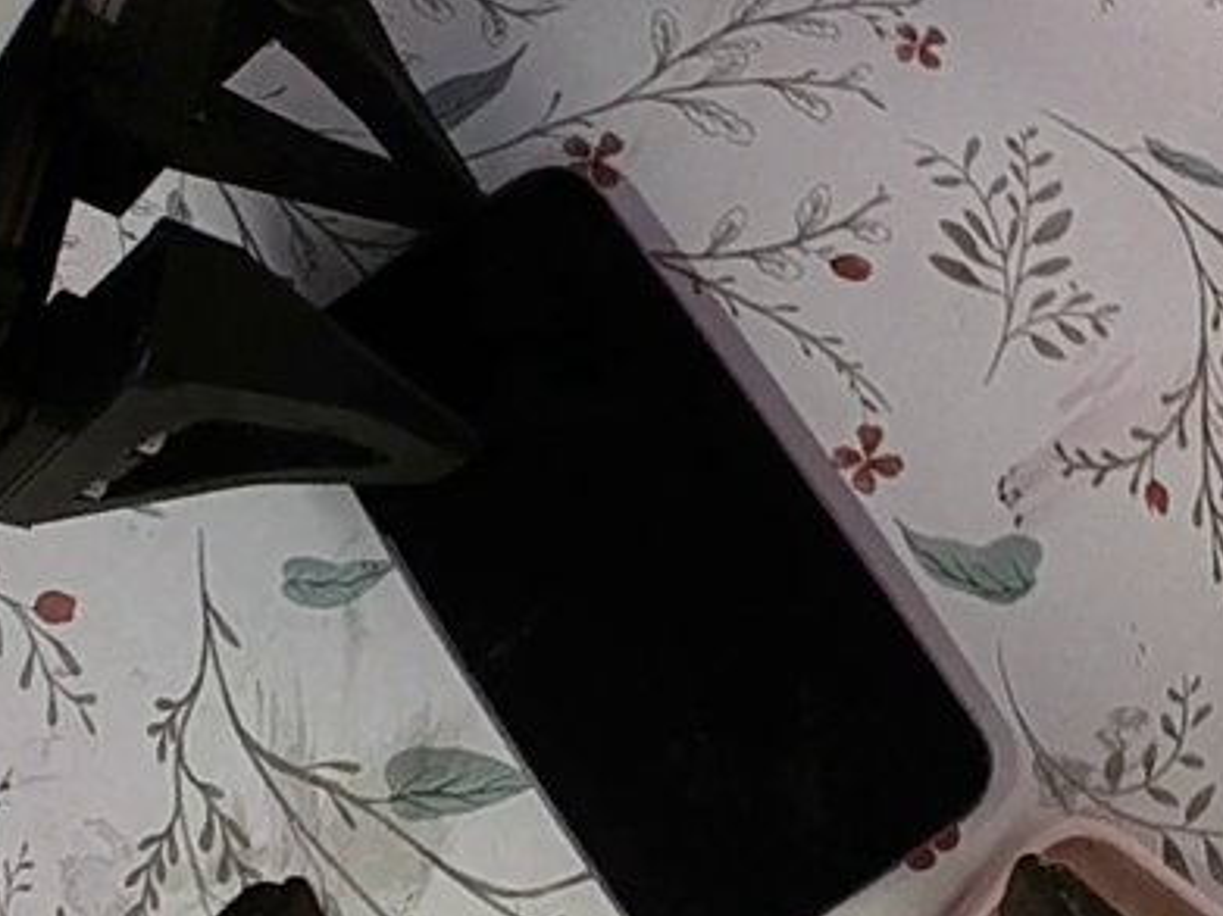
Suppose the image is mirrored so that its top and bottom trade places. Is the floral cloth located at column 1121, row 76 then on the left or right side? right
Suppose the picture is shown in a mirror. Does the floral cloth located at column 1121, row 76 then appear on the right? no
